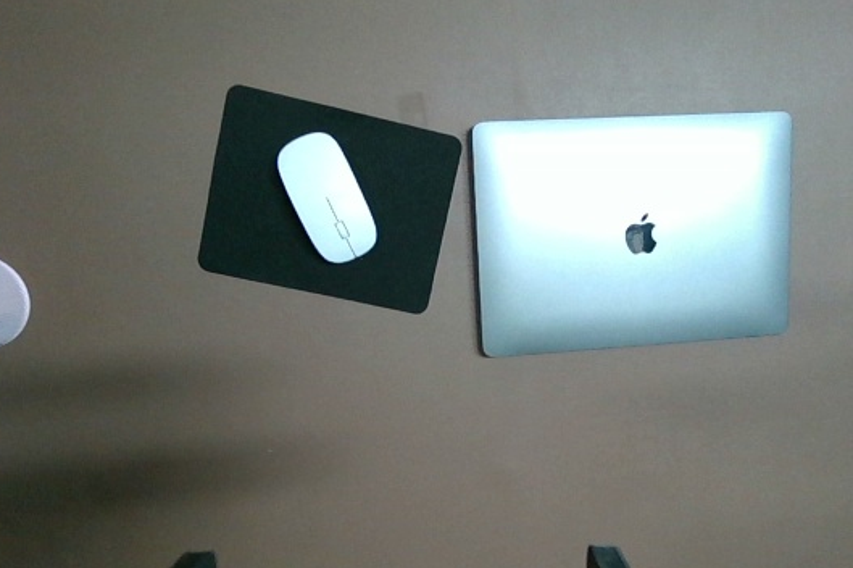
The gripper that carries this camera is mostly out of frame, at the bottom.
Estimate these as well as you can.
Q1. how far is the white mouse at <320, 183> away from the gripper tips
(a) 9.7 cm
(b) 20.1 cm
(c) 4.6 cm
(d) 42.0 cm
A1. (d)

